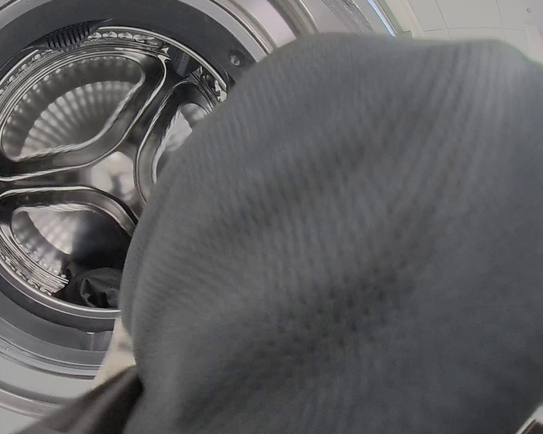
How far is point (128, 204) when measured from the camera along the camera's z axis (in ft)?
1.193

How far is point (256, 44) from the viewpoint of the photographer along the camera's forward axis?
172 mm

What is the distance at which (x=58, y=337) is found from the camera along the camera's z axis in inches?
4.54

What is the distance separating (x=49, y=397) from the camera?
0.095 meters

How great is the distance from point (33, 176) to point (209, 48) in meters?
0.364

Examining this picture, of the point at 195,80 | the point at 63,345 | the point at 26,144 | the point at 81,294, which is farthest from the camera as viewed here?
the point at 195,80

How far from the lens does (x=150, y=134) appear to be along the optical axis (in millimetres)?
372

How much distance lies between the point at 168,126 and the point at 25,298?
1.253ft

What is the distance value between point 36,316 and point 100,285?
0.096 metres

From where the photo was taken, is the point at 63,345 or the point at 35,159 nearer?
the point at 63,345

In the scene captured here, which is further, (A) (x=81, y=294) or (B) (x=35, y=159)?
(B) (x=35, y=159)

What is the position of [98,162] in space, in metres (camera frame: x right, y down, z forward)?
(-0.292, -0.107, 0.315)

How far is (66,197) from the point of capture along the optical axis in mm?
292

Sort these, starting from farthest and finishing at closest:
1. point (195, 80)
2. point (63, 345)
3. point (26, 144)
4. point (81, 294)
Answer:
point (195, 80)
point (26, 144)
point (81, 294)
point (63, 345)

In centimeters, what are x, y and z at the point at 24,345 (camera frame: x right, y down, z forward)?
(-18.2, 9.3, 8.5)

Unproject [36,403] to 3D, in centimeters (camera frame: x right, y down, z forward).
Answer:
(-20.2, 16.5, 8.4)

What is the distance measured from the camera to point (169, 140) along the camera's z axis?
0.409m

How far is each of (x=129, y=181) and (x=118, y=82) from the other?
0.662ft

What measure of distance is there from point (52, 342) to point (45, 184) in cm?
31.9

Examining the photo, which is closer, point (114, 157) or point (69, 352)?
point (69, 352)

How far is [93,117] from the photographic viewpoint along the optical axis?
0.315 meters

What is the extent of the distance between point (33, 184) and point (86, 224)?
125mm

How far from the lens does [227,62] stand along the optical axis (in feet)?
0.613
